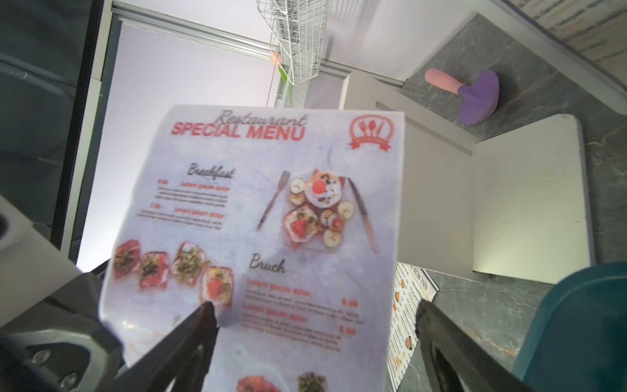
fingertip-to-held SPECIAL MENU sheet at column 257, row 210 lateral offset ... 0.027 m left
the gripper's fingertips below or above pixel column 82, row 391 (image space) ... above
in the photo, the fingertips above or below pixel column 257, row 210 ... below
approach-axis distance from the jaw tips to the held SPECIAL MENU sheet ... 0.024 m
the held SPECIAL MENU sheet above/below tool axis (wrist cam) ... 0.035 m up
